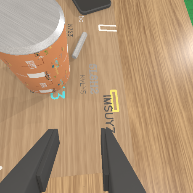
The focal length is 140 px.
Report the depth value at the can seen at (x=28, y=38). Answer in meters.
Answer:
Approx. 0.116 meters.
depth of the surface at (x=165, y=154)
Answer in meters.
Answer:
Approx. 0.212 meters.
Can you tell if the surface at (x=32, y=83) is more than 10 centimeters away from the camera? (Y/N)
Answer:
Y.
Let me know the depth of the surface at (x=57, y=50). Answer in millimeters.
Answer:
Approx. 137 millimeters.
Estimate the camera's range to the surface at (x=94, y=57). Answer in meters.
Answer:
Approx. 0.246 meters.
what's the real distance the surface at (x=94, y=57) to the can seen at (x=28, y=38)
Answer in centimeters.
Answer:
Approx. 14.1 centimeters.
